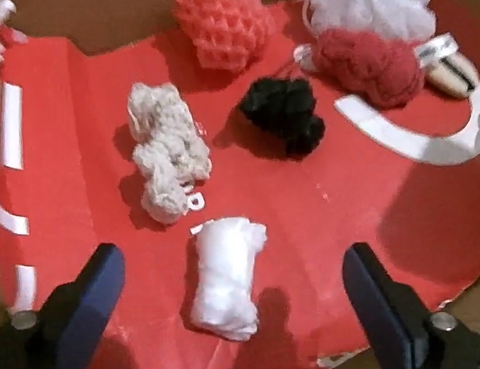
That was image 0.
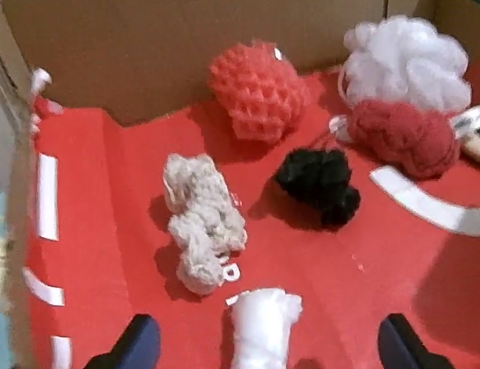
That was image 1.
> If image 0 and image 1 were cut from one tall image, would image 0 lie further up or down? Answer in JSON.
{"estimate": "down"}
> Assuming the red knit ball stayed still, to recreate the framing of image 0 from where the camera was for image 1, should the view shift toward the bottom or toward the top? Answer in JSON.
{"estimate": "toward the bottom"}
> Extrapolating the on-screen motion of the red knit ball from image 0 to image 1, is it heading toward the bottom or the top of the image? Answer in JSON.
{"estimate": "the bottom"}
